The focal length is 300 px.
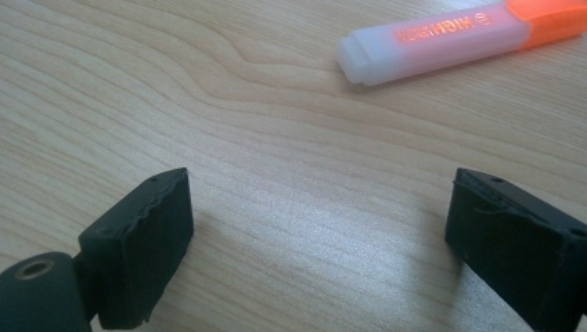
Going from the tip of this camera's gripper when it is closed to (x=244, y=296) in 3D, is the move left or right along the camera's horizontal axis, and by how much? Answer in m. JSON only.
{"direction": "left", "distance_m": 0.024}

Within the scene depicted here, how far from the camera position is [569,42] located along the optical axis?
0.464ft

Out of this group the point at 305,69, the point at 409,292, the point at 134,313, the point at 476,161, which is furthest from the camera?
the point at 305,69

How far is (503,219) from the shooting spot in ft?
0.221

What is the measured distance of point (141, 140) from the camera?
4.63 inches

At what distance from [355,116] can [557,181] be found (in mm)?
77

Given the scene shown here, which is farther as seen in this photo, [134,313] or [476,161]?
[476,161]

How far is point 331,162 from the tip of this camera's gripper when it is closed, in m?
0.010

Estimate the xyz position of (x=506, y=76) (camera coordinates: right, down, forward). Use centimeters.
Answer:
(9.4, -3.9, 13.2)

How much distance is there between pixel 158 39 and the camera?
0.473 feet

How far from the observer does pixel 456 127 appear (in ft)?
0.392

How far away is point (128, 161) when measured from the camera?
0.113 metres

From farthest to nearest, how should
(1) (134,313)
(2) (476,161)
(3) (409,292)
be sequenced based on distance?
(2) (476,161), (3) (409,292), (1) (134,313)

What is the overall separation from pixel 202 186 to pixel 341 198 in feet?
0.163

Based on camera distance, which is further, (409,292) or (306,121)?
(306,121)

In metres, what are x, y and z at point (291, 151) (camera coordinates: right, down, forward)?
(-0.001, -0.005, 0.115)

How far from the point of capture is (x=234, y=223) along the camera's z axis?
4.02 inches

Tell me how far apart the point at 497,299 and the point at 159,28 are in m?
0.178

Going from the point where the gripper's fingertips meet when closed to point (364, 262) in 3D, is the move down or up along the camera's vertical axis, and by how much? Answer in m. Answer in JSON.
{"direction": "down", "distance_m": 0.024}

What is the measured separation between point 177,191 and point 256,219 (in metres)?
0.033

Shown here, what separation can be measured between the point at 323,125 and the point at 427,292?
69 millimetres

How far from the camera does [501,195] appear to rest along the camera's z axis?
70mm

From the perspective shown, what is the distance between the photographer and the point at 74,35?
14.6cm

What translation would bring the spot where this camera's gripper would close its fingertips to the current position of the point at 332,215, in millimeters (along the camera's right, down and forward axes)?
(5, 10, -9)

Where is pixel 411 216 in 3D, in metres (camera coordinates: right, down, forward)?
(0.041, 0.017, 0.103)

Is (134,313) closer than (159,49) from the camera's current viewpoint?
Yes

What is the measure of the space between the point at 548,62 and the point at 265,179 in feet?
0.456
